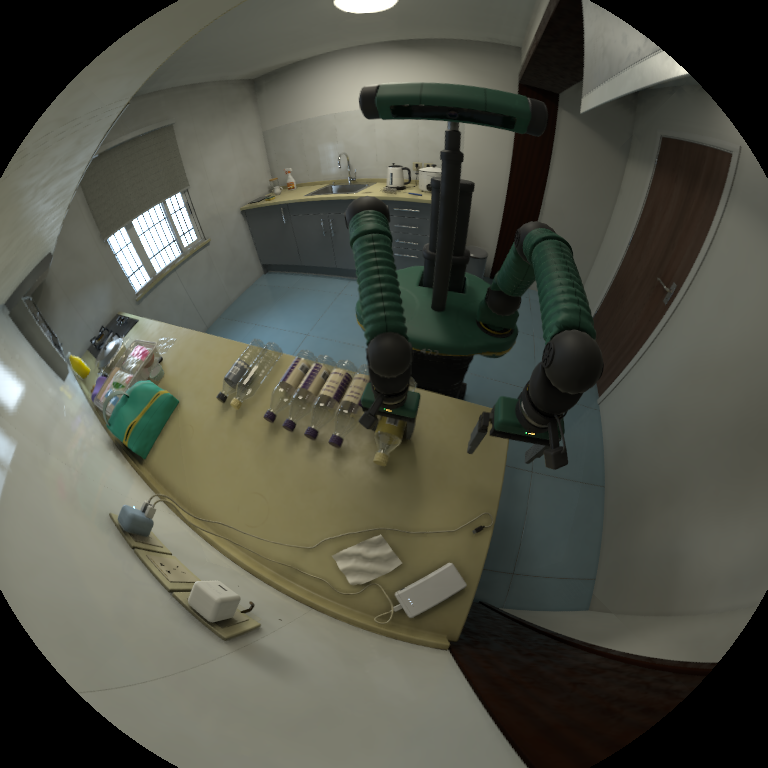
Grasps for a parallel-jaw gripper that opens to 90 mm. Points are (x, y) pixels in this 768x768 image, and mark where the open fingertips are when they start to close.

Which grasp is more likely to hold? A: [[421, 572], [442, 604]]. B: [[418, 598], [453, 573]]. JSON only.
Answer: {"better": "A", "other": "too_narrow"}

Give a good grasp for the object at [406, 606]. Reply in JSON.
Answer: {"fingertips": [[416, 575], [436, 607]]}

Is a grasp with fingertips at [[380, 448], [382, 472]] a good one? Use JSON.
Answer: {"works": false, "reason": "blocked"}

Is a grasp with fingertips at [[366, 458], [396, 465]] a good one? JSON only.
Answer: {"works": true}

